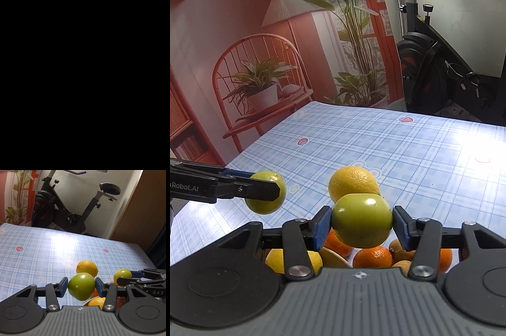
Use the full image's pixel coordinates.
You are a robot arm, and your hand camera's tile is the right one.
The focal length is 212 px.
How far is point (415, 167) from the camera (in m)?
0.299
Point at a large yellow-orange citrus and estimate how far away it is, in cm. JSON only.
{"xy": [352, 183], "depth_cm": 23.1}
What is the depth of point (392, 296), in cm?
4.5
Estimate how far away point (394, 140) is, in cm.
36.4
